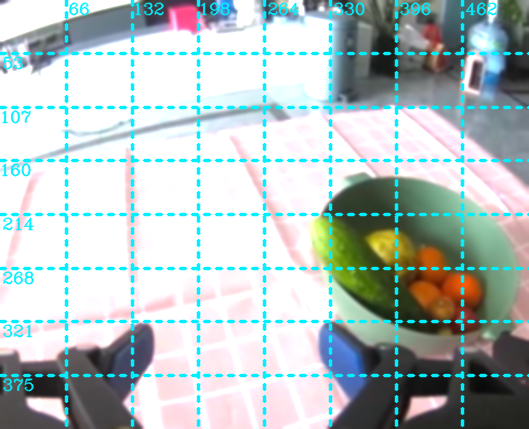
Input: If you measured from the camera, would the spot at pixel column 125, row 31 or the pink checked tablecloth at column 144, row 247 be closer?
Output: The pink checked tablecloth at column 144, row 247
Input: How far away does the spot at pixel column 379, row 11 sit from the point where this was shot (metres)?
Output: Roughly 1.74 m
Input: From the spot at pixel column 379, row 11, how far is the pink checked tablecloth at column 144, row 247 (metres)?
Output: Roughly 1.91 m
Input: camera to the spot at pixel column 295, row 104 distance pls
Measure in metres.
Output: Roughly 1.62 m
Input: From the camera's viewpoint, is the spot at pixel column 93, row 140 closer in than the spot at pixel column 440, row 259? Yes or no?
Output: No
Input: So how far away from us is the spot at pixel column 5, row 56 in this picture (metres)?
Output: Roughly 1.36 m
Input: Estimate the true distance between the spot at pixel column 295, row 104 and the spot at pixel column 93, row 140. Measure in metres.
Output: Roughly 0.88 m
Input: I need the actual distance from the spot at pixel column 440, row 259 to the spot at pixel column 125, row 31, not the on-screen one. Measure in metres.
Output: Roughly 1.80 m
